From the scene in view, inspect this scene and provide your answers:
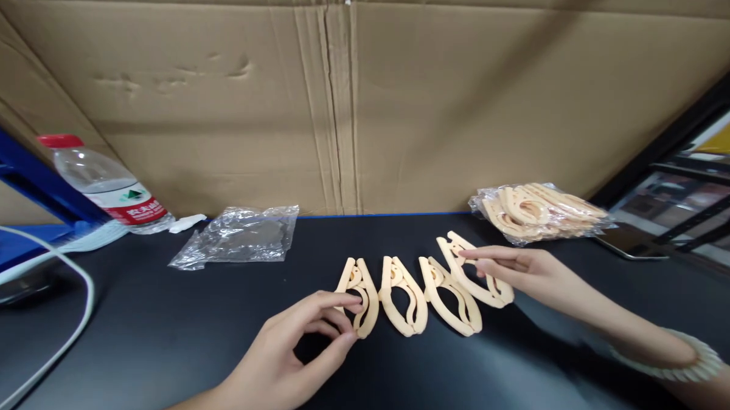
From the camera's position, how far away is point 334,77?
0.282 m

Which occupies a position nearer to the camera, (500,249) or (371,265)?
(500,249)

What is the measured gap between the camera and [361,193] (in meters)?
0.416

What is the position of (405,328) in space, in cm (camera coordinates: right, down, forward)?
(4.6, 18.8, 22.7)

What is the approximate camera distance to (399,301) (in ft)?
0.860

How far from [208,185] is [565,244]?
0.754 meters

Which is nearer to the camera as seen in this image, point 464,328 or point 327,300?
point 327,300

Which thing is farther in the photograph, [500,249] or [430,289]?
[430,289]

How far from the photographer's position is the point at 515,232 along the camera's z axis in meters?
0.351

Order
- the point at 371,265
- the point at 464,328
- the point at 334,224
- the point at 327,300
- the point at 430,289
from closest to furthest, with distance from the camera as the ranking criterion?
1. the point at 327,300
2. the point at 464,328
3. the point at 430,289
4. the point at 371,265
5. the point at 334,224

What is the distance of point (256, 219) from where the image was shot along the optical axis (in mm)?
414

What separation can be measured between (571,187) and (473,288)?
46.9 centimetres

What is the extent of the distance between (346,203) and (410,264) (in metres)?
0.217

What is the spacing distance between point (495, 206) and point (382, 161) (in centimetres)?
27.3

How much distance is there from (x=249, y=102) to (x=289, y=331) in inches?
15.91

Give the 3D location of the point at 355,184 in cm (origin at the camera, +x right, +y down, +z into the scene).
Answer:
(-2.0, -5.9, 40.0)

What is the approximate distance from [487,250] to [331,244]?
24.0 centimetres

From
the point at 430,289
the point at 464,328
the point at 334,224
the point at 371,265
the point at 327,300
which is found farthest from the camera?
the point at 334,224

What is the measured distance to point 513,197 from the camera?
0.377 metres

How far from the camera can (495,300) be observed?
0.761 ft

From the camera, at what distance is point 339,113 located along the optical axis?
31.4 centimetres

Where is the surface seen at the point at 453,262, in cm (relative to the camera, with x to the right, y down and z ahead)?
(12.9, 11.1, 28.0)

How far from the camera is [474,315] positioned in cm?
24.3
